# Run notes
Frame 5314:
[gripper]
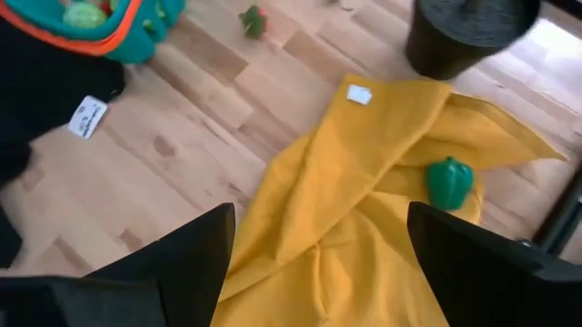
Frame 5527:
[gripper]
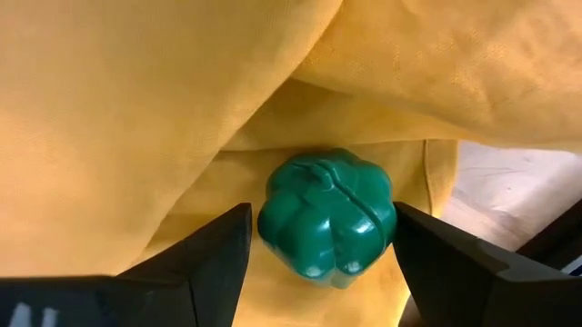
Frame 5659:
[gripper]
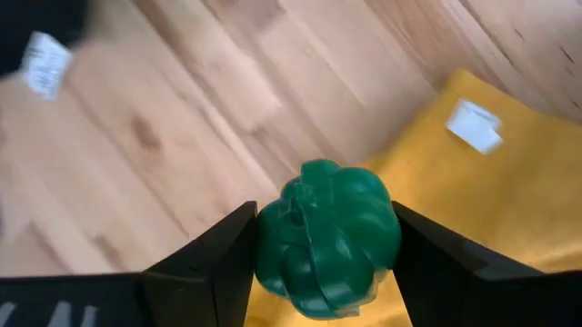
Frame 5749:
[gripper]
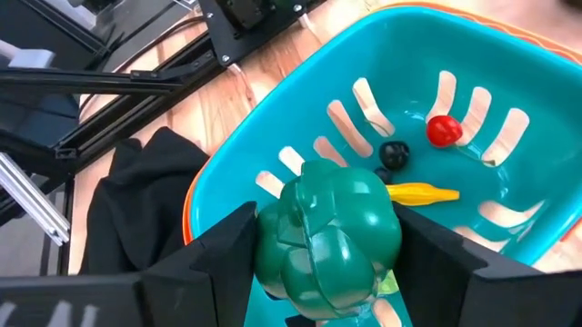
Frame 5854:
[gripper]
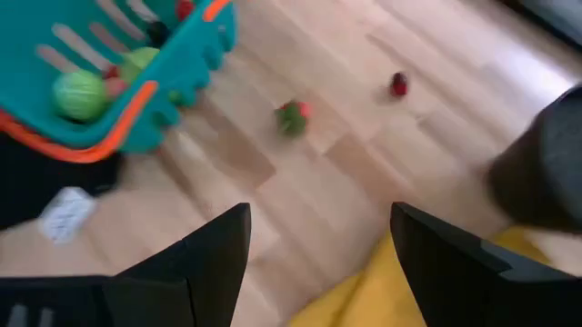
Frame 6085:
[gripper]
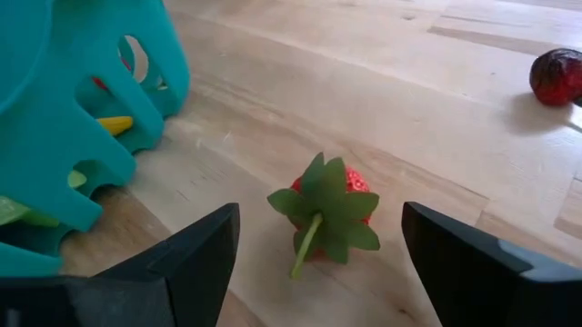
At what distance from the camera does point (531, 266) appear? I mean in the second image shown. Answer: Roughly 6.1 cm
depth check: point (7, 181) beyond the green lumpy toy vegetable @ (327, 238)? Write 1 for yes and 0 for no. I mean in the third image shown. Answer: 1
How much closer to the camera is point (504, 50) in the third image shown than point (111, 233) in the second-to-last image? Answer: 10.2 cm
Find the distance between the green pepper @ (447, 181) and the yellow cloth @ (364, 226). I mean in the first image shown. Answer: Roughly 10.0 cm
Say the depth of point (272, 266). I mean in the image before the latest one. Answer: Roughly 27.7 cm
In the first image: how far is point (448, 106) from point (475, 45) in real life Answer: Roughly 7.3 cm
